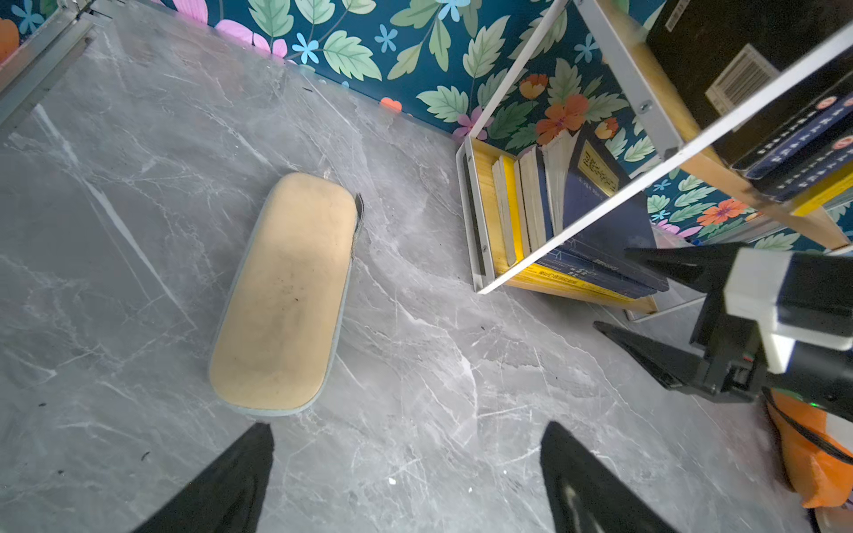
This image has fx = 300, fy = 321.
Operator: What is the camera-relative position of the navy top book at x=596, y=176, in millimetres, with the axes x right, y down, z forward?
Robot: [216, -100, 342]
